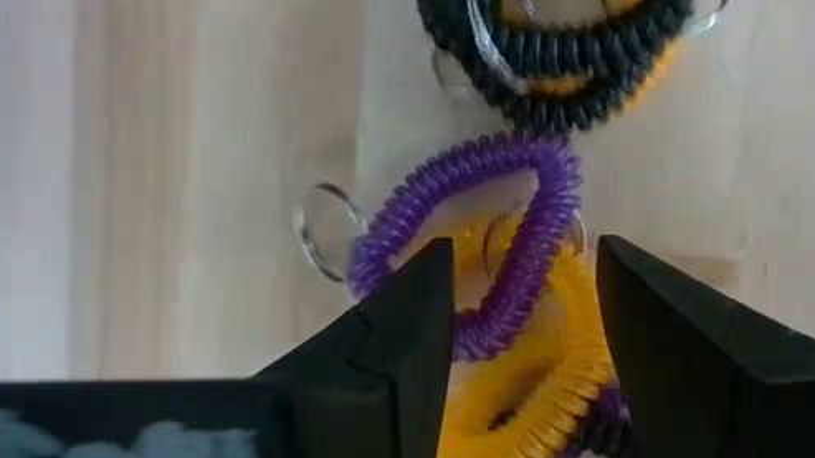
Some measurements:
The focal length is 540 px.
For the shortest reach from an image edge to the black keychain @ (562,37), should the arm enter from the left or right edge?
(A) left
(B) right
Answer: (B) right
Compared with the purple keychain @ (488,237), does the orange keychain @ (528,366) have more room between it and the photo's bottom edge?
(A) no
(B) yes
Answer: (A) no
